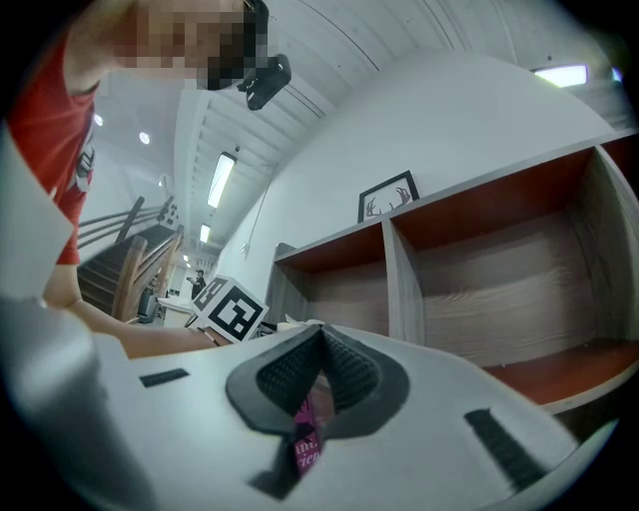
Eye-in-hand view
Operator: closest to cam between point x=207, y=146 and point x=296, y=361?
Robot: point x=296, y=361
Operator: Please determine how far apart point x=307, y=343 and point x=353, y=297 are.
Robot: approx. 266 mm
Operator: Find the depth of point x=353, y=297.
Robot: approx. 335 mm
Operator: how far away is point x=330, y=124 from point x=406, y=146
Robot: approx. 875 mm
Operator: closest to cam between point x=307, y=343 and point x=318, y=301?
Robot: point x=307, y=343
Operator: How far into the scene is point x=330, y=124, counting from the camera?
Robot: approx. 927 mm
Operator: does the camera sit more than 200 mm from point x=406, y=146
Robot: yes
